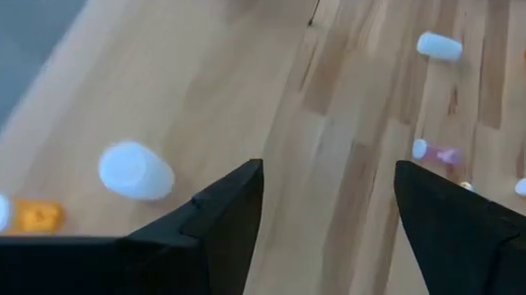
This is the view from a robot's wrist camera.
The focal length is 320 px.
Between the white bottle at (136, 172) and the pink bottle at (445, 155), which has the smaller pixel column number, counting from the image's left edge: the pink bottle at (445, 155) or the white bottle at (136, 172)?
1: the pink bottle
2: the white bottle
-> 2
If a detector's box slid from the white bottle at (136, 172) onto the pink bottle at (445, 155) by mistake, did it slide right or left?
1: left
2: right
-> 2
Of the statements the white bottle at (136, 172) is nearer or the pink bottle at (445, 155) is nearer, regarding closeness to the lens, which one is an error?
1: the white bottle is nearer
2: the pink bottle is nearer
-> 2
